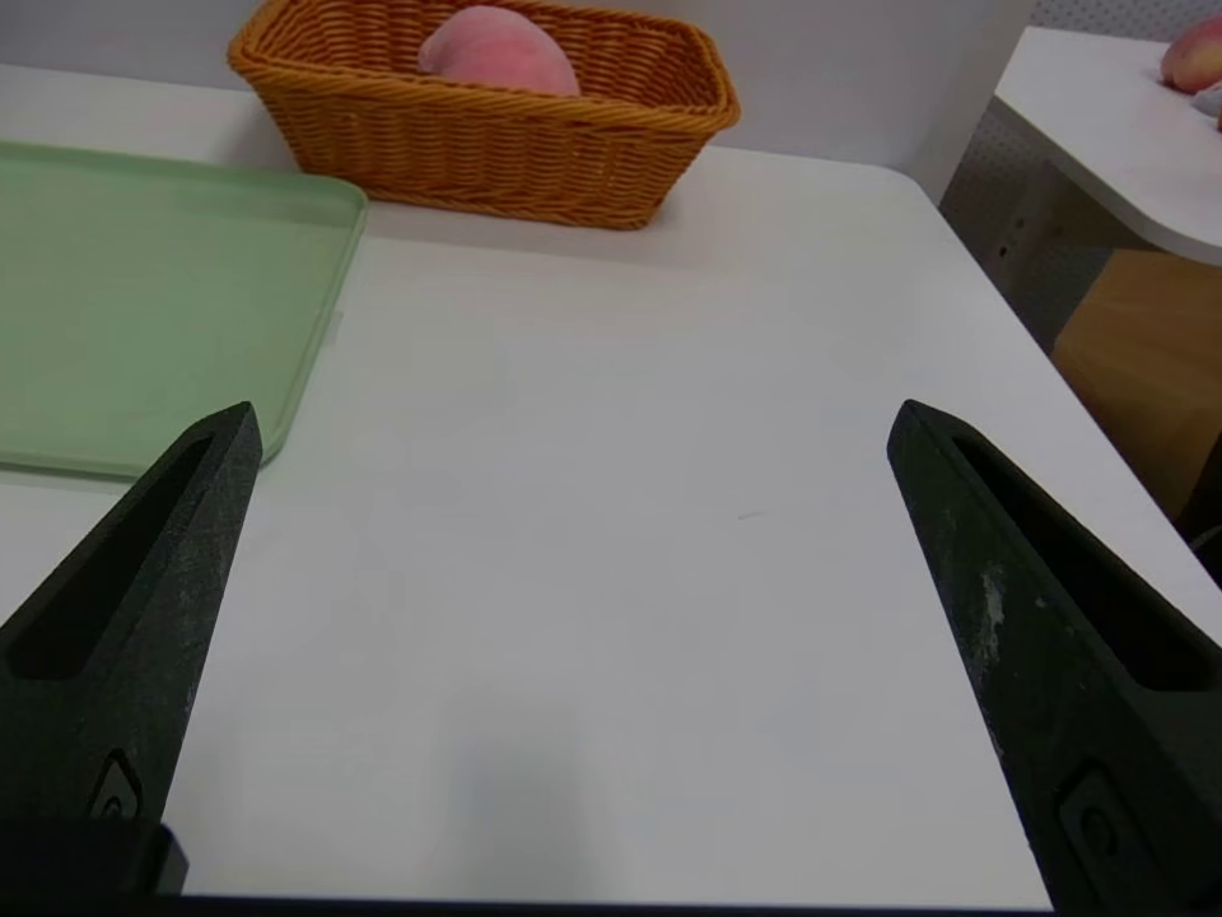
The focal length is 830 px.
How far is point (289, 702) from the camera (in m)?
0.27
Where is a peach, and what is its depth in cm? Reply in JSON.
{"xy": [1209, 52], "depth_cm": 85.4}
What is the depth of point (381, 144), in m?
0.48
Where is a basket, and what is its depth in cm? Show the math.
Location: (446, 144)
Endpoints: (241, 75), (715, 132)
Apparent size = √((715 − 241)² + (132 − 75)²) = 477 px
True size ≈ 25.7 cm
Distance = focal length × true size / apparent size = 830 × 25.7 / 477 = 44.7 cm
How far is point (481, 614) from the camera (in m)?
0.30
